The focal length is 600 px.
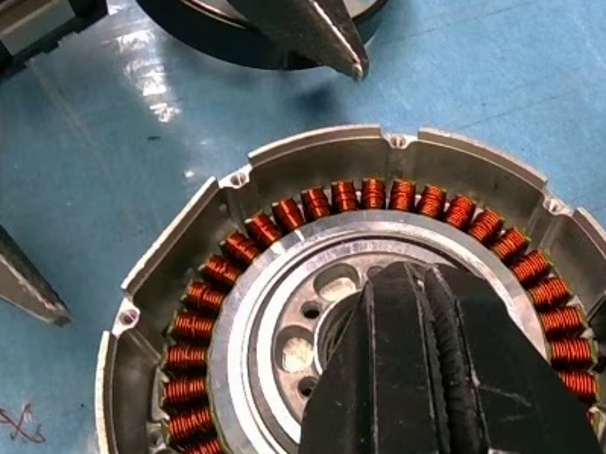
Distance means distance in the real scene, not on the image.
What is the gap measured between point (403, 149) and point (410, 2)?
0.308 feet

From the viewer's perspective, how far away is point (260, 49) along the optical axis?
0.166 meters

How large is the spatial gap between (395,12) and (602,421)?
13.9 centimetres

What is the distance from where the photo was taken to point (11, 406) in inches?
5.44

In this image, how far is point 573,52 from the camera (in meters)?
0.182

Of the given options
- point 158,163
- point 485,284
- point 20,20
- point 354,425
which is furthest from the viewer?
point 158,163

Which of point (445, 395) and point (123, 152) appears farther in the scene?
point (123, 152)

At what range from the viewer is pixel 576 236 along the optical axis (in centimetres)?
11.4

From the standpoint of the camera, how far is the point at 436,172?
4.93 inches

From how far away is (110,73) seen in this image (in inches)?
7.29

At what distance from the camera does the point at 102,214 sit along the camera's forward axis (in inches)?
6.37

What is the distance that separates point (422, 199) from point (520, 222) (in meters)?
0.021

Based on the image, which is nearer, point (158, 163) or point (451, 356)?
point (451, 356)

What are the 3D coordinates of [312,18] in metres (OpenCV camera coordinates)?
(0.002, -0.044, 0.128)

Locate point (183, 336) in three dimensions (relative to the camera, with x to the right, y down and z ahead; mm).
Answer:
(-22, 21, 115)

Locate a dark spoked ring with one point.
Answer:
[219, 38]

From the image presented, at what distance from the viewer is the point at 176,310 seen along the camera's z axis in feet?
0.391
